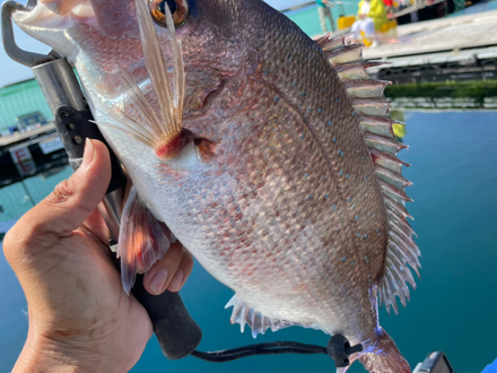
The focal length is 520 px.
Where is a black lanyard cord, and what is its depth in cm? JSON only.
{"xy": [286, 346], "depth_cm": 29.3}
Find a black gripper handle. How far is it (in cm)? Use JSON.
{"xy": [156, 305], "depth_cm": 27.9}
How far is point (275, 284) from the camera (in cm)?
25.6
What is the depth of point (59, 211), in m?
0.244
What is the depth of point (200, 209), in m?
0.237
